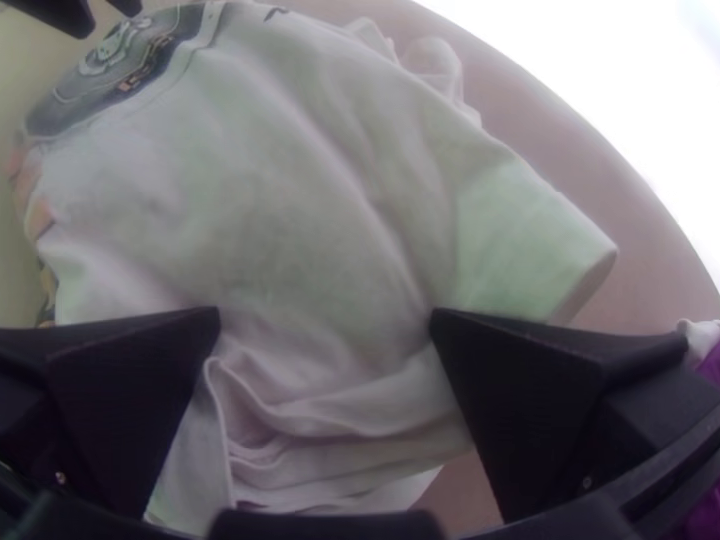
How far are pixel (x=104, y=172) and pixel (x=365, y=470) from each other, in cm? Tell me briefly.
Roughly 13.6 cm in a straight line.
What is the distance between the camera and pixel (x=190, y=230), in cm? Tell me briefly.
Close to 9.8 cm.
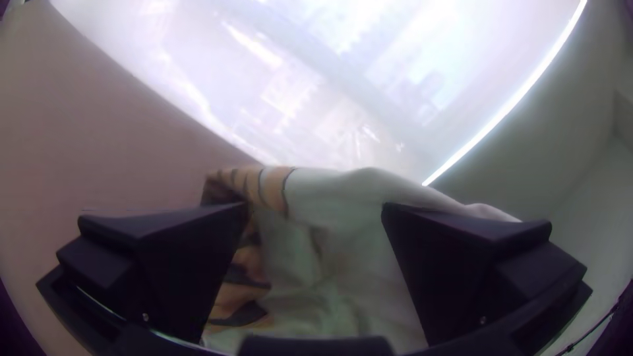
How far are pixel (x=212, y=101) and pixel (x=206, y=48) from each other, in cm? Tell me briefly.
Roughly 15.2 cm in a straight line.
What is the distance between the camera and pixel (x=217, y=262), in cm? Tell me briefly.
Close to 7.6 cm.
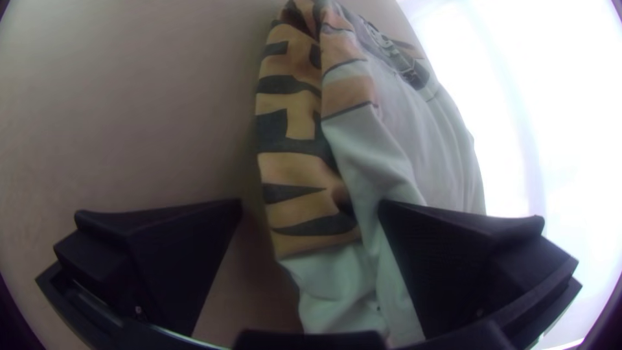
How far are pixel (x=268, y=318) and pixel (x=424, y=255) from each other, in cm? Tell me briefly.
Roughly 9.4 cm in a straight line.
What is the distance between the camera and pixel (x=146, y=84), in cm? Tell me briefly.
Close to 9.5 cm.
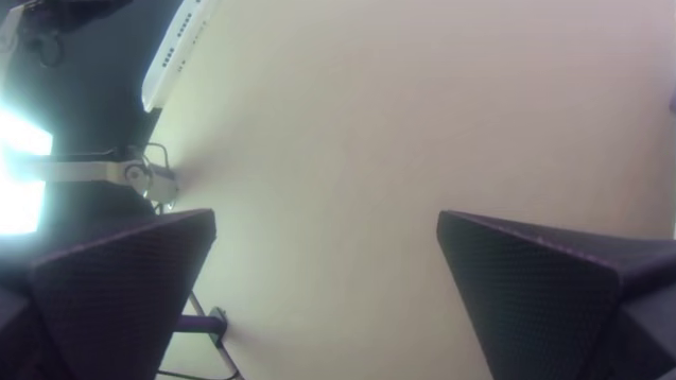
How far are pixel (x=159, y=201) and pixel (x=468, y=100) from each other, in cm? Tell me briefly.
Roughly 62.5 cm in a straight line.
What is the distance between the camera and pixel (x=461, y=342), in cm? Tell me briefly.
Close to 29.0 cm.
